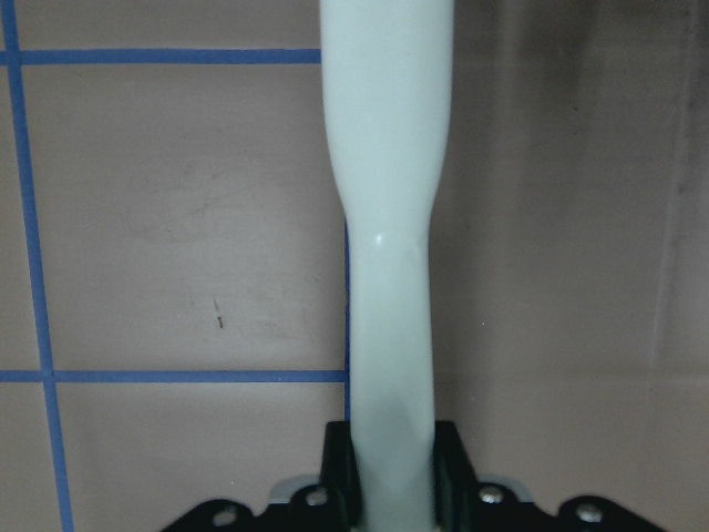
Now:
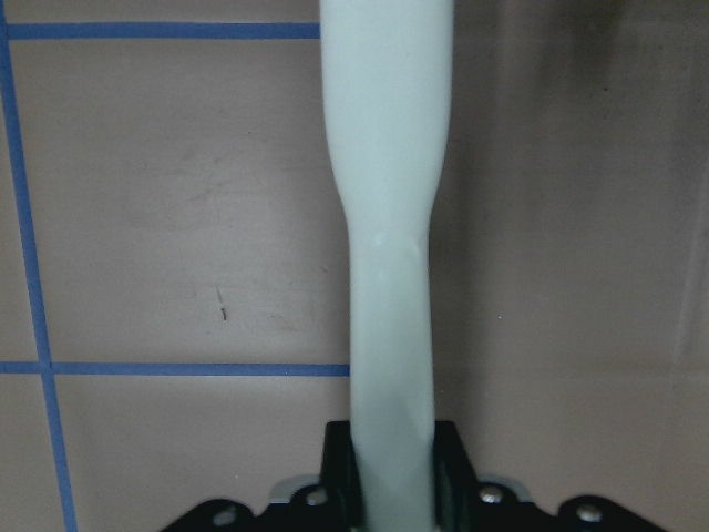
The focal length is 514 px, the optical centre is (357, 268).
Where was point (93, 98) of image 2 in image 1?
[99, 118]
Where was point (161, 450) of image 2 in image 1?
[158, 457]
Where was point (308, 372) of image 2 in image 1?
[301, 378]
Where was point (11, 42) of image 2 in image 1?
[23, 67]
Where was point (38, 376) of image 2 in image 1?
[40, 384]
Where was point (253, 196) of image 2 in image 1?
[248, 210]
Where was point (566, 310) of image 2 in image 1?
[546, 316]
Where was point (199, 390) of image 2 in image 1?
[196, 397]
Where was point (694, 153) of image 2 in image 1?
[660, 167]
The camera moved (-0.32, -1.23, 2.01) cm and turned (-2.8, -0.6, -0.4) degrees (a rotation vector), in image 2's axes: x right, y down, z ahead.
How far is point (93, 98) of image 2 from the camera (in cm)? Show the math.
Match in image 1: (99, 118)
Lens distortion: small
Without the rotation = (99, 118) rotated by (2.8, 0.6, 0.4) degrees = (103, 89)
Disparity in x = 103 - 93 = 10 px
Pixels from centre = 103 - 357 = -254 px
Depth = (focal length * move right - pixels from centre * move ahead) / disparity = (514 * (-0.32) - (-254) * 2.01) / 10 = (-164.48 - (-510.54)) / 10 = 346.06 / 10 = 34.6 cm
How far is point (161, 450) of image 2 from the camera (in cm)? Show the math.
Match in image 1: (158, 457)
Lens distortion: small
Without the rotation = (158, 457) rotated by (2.8, 0.6, 0.4) degrees = (166, 427)
Disparity in y = 427 - 450 = -23 px
Pixels from centre = 427 - 268 = 159 px
Depth = (focal length * move down - pixels from centre * move ahead) / disparity = (514 * (-1.23) - 159 * 2.01) / (-23) = (-632.22 - 319.59) / (-23) = -951.81 / (-23) = 41.4 cm
